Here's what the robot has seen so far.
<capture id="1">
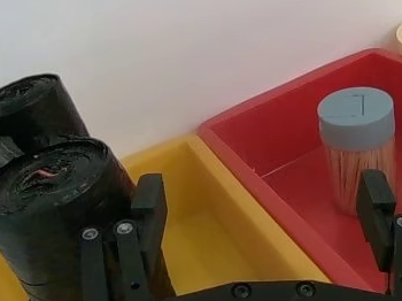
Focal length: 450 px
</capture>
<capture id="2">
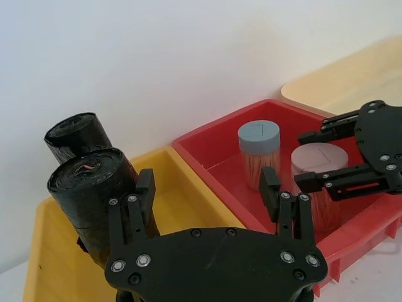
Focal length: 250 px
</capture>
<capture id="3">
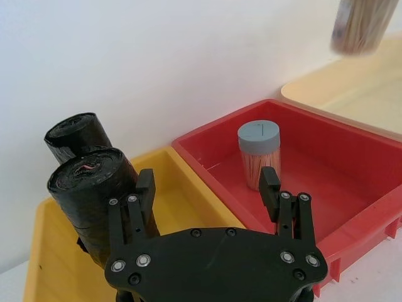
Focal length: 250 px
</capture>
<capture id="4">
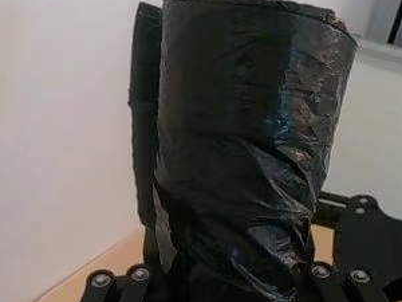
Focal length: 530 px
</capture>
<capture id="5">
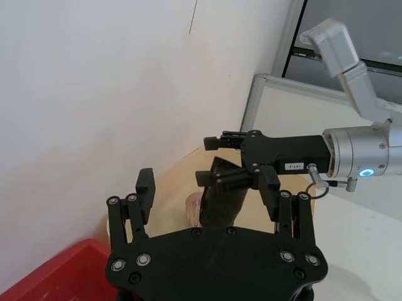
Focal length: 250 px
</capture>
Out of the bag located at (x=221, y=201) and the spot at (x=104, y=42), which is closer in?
the spot at (x=104, y=42)
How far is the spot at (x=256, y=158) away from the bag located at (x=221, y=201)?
about 6.2 centimeters
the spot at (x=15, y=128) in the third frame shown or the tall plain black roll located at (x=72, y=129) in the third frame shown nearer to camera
the tall plain black roll located at (x=72, y=129) in the third frame shown
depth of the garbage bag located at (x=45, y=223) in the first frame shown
about 14.8 centimeters
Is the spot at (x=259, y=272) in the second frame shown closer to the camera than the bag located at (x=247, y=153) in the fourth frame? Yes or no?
yes
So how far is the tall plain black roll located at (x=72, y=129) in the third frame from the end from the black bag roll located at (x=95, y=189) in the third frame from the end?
about 10.8 centimeters
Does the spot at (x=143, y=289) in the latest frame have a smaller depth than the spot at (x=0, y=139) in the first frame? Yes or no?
yes
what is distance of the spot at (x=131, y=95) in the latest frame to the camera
about 28.7 centimeters
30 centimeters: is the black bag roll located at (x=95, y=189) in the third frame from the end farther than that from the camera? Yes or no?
no
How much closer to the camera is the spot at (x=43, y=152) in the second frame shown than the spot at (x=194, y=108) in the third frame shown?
6.9 centimeters
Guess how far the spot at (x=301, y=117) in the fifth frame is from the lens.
about 74.4 centimeters
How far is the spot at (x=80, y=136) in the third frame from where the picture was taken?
about 22.0 centimeters
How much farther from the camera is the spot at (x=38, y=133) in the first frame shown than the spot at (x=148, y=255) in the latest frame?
12.9 centimeters
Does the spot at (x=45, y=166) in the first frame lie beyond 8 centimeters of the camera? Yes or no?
yes
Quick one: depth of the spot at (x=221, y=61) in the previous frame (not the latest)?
about 12.6 centimeters
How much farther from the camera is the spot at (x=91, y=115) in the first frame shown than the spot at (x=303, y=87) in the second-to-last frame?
20.3 centimeters
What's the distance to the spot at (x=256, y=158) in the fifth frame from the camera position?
about 27.4 centimeters
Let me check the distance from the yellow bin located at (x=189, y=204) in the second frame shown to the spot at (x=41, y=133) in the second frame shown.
about 20.1 centimeters
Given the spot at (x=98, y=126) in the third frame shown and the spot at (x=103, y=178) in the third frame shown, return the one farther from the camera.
the spot at (x=98, y=126) in the third frame shown
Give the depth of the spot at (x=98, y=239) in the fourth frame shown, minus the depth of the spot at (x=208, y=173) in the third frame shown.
11.0 centimeters
